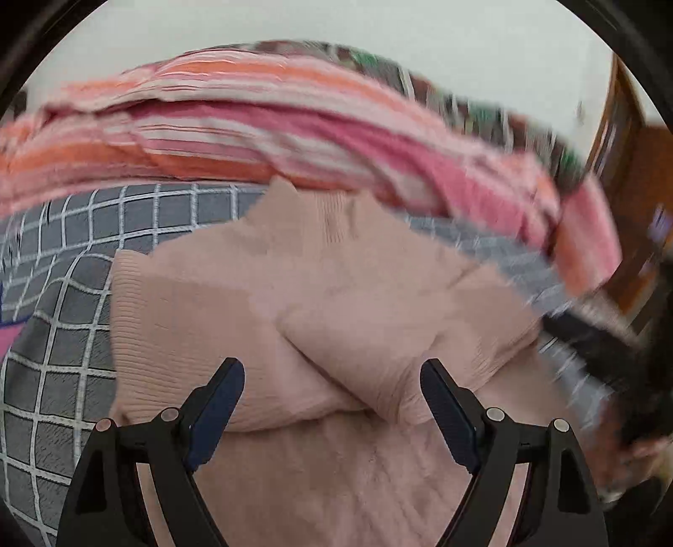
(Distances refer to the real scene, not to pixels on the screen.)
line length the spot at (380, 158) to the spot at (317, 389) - 29 cm.
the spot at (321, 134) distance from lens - 28 cm.
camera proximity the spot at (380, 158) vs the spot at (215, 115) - The spot at (215, 115).
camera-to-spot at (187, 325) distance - 15 cm.
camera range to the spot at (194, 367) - 13 cm.
